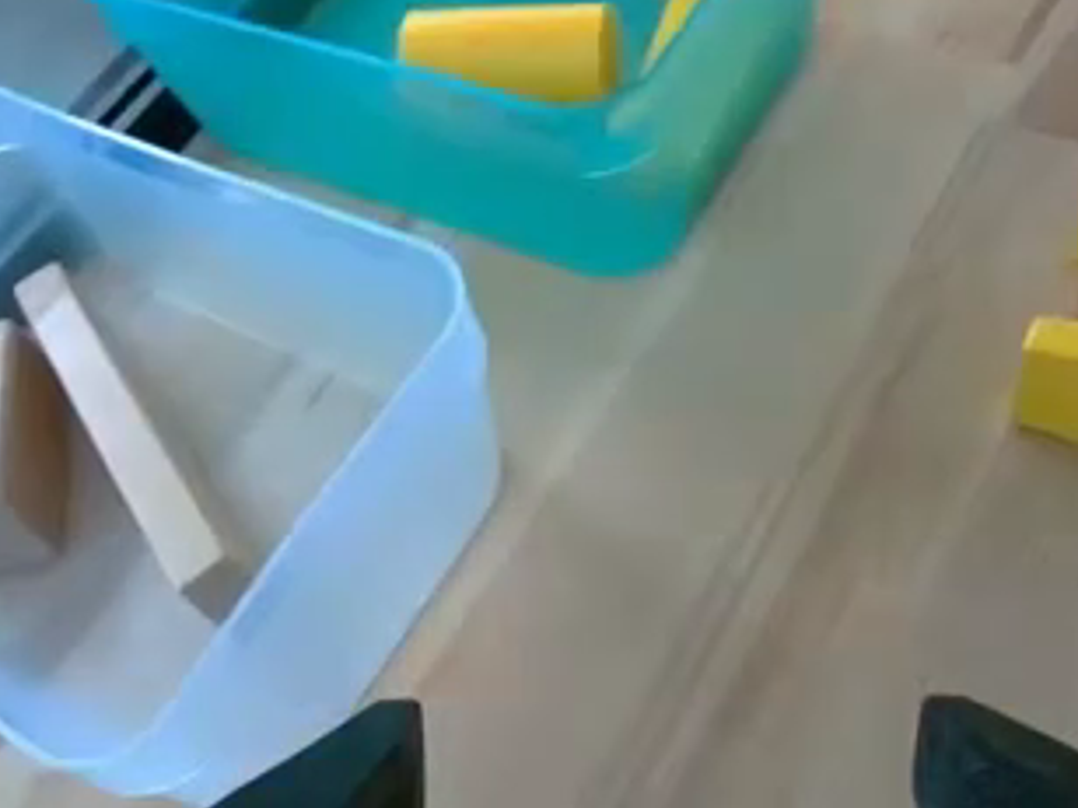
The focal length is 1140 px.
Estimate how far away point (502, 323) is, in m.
0.308
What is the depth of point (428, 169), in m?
0.299
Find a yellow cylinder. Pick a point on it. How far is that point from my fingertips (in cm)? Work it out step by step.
Where the fingertips would meet: at (687, 758), depth ≈ 11.0 cm
Yellow cylinder: at (540, 54), depth ≈ 31.9 cm
Ahead = object depth − fingertip depth = 31.9 − 11.0 = 20.9 cm
Right of the fingertips ≈ -2.2 cm
Down from the fingertips ≈ -16.2 cm
Straight-line distance = √(ahead² + right² + down²) = √(20.9² + (-2.2)² + (-16.2)²) = 26.5 cm
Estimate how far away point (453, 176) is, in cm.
29.7
